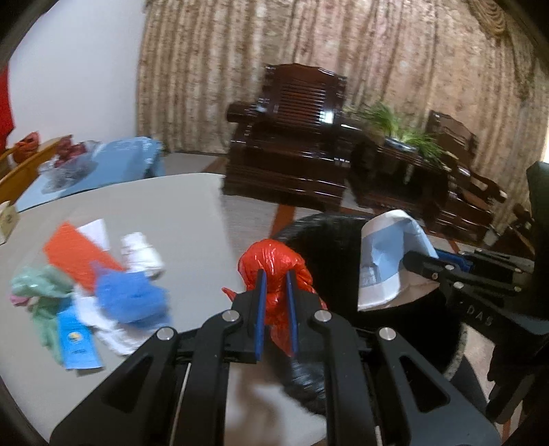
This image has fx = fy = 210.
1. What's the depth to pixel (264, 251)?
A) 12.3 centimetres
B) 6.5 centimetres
A
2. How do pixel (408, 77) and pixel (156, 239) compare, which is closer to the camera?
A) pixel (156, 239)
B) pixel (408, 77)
A
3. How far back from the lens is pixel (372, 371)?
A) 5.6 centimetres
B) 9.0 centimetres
A
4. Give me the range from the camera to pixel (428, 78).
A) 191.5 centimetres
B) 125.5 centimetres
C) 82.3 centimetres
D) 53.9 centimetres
B
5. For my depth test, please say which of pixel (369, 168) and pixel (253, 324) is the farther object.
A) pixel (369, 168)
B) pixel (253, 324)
A
